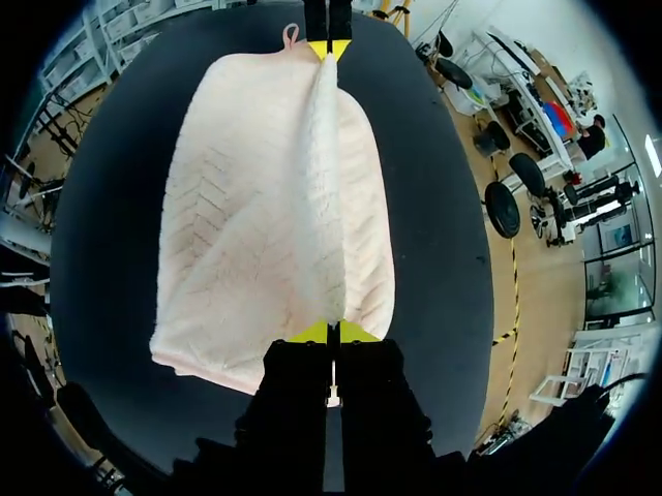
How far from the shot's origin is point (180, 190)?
6.49 inches

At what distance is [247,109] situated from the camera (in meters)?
0.182

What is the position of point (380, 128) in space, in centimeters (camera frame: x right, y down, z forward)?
(5.8, -15.4, 25.3)

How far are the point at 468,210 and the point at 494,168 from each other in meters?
1.669

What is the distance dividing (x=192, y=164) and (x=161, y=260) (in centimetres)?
9.7

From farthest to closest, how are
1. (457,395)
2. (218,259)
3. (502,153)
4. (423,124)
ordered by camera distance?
1. (502,153)
2. (423,124)
3. (457,395)
4. (218,259)

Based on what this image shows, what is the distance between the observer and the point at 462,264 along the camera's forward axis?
0.794ft

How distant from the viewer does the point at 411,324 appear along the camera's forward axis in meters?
0.210

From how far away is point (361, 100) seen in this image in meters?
0.258

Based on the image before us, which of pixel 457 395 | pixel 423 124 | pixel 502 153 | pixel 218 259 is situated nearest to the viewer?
pixel 218 259

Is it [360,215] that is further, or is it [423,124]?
[423,124]

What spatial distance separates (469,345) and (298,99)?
351 mm

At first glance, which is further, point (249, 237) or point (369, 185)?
point (369, 185)

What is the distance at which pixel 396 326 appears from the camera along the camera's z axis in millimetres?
206

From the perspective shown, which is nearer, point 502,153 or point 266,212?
point 266,212

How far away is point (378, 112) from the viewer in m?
0.260

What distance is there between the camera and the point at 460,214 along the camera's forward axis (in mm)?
258

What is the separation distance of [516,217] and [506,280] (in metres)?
0.583

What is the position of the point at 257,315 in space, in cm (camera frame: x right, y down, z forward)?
(-6.2, 5.5, 15.9)

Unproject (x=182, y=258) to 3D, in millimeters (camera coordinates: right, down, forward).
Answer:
(-132, 11, 154)

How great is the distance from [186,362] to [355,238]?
0.636ft

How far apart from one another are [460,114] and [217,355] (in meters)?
2.110

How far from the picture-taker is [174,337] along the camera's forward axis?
133mm
